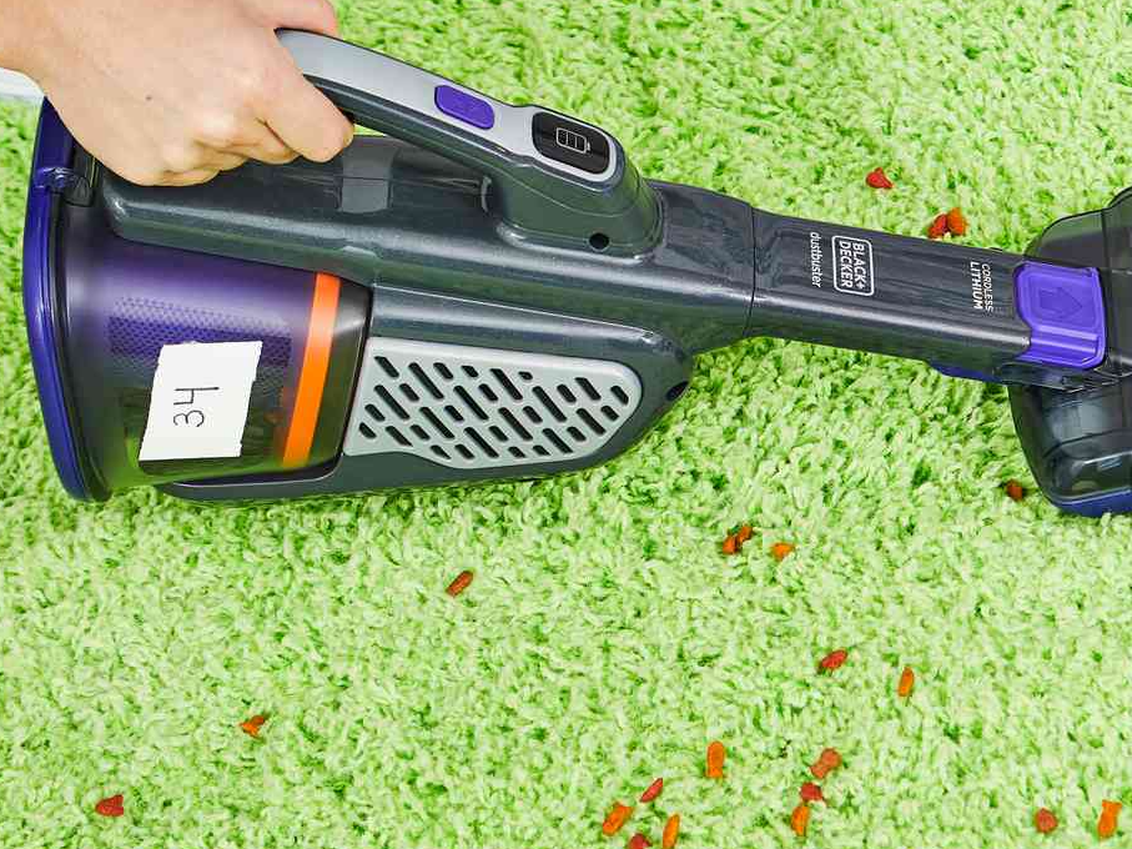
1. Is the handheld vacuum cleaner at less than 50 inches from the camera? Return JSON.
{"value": true}
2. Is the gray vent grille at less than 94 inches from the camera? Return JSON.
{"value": true}
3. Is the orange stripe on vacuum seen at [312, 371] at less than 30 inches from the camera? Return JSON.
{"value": false}
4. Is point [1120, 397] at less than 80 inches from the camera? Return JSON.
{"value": true}
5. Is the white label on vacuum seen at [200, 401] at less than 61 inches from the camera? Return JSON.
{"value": true}
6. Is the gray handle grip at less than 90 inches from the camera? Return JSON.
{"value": true}
